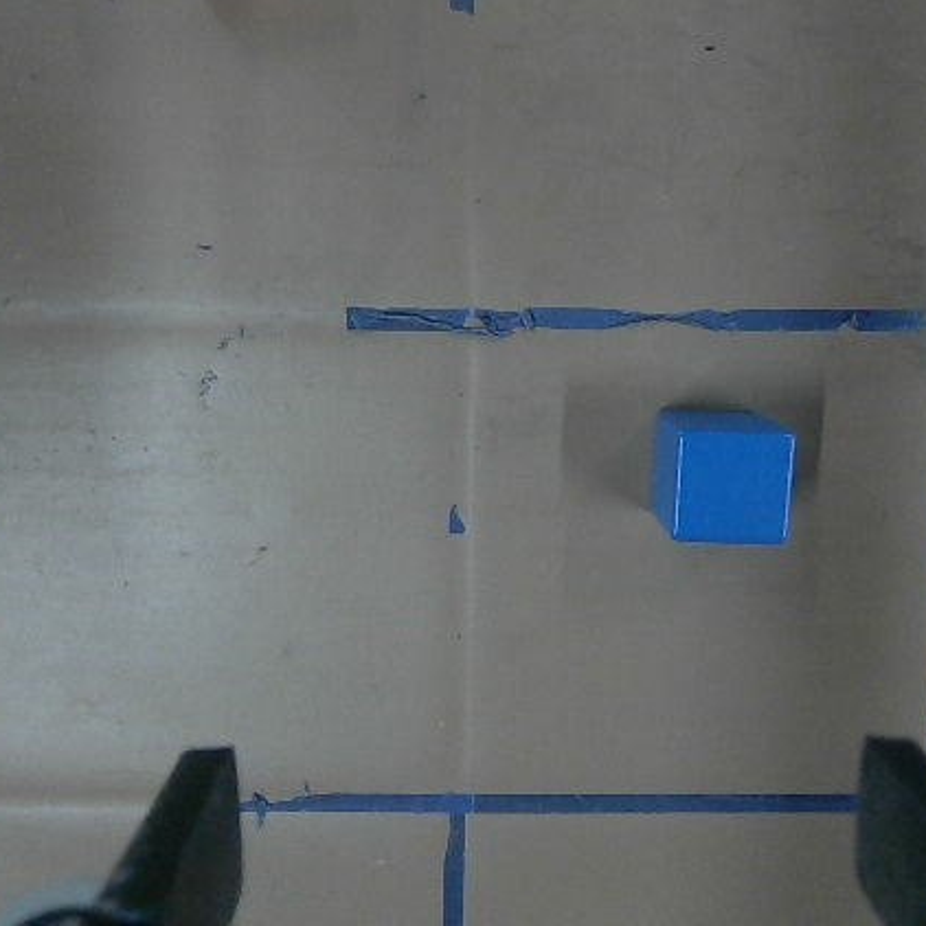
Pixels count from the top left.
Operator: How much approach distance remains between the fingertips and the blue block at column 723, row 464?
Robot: Roughly 264 mm
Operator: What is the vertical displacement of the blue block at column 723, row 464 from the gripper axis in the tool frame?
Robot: Up: 2 mm
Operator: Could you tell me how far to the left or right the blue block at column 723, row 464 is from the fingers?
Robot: Right: 93 mm
